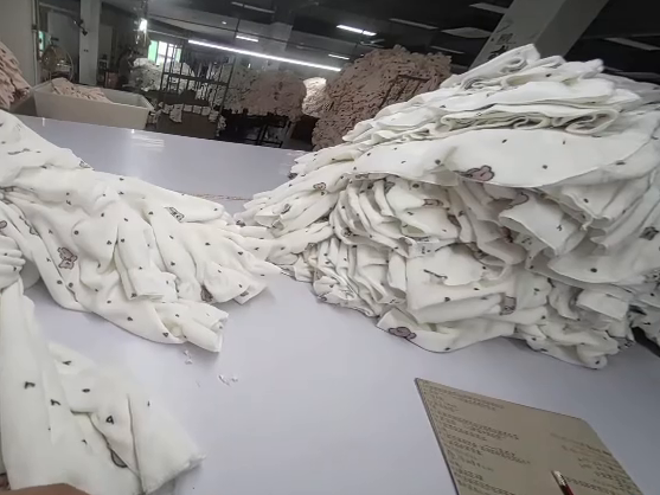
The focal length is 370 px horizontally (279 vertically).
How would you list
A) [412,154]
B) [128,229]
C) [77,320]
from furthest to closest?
[412,154] > [128,229] > [77,320]

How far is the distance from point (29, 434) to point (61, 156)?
0.56 m

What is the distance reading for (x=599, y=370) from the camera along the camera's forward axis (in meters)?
0.90

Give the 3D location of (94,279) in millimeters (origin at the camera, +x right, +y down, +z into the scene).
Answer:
(-358, 68, 500)

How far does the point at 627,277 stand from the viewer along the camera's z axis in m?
0.73

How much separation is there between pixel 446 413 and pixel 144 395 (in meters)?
0.42

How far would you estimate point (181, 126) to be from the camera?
525.0cm

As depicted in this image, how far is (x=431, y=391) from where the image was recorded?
2.058 ft

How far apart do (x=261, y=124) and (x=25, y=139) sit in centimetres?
626.7

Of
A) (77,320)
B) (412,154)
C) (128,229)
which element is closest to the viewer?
(77,320)

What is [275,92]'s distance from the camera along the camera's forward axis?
582.1 cm

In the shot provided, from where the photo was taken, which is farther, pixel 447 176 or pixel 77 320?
pixel 447 176

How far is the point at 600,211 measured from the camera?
61.9 cm

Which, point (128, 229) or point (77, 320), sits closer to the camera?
point (77, 320)

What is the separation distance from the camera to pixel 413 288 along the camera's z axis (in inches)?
27.00

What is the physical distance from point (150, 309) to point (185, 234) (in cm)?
20.1

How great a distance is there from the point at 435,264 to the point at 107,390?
552mm

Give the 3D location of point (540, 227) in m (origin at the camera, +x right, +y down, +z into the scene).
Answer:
(0.269, -0.037, 0.638)

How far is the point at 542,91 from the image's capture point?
24.99 inches

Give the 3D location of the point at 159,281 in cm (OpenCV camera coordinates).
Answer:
(-26.3, 7.2, 53.9)

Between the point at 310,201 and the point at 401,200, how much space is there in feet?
0.68

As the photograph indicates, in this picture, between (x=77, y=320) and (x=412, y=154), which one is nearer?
(x=77, y=320)

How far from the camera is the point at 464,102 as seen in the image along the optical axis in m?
0.68
